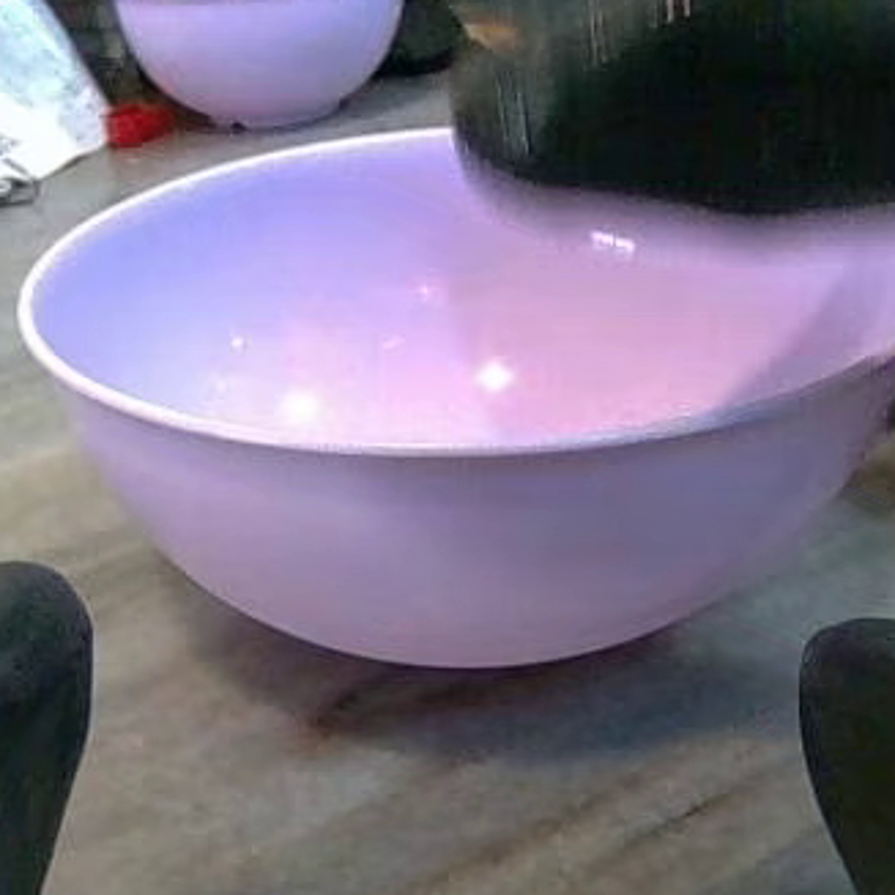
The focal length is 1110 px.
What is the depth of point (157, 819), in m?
0.169
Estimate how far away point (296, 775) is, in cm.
17.4
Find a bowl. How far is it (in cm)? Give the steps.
Location: (255, 39)
Opposite edges: (136, 53), (394, 28)
Span in pixels = sqrt((394 - 136)^2 + (53 - 28)^2) = 259 px
True span: about 11.9 cm
Distance = focal length * true span / span in pixels = 1110 * 11.9 / 259 = 51.0 cm
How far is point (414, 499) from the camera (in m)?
0.127
